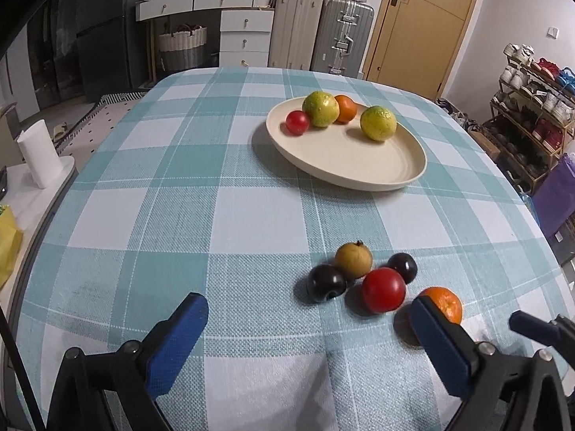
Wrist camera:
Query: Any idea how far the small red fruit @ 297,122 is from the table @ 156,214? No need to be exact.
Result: Approx. 0.18 meters.
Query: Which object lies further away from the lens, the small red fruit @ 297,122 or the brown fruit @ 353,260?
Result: The small red fruit.
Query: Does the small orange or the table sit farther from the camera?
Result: The small orange.
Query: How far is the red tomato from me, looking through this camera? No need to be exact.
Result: Approx. 0.15 meters.
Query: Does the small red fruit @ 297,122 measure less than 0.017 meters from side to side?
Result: No.
